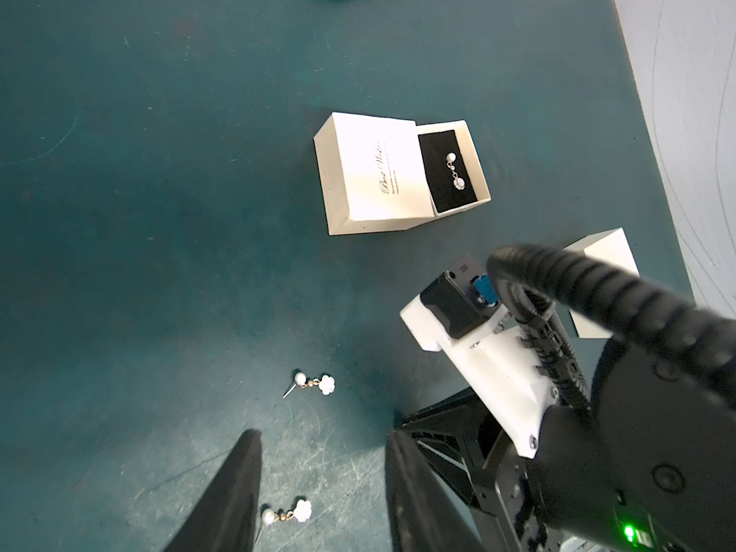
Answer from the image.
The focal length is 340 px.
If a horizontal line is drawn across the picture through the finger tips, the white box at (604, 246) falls above it.
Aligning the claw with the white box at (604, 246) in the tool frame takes 30 cm right and 6 cm down.
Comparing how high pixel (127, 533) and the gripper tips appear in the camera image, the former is lower.
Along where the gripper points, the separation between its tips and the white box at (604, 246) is 27 cm.
